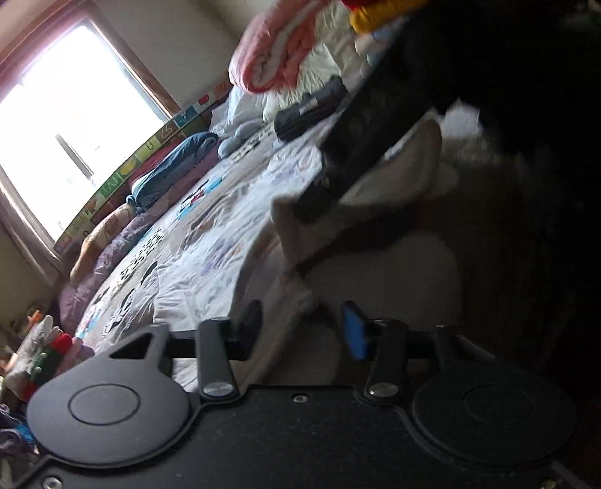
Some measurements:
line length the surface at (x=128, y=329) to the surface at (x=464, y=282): 36.8 cm
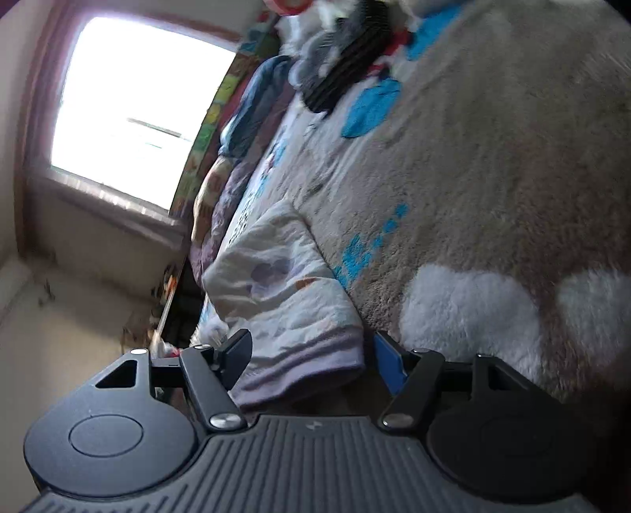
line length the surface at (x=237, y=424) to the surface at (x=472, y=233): 10.4 cm
